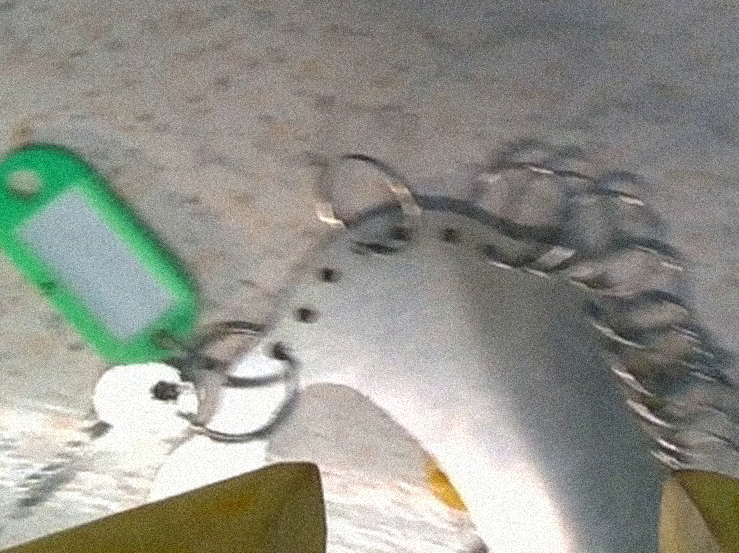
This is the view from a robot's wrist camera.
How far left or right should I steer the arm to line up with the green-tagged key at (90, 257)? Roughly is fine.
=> 3 inches to the left
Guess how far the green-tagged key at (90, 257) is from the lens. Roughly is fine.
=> ~6 inches
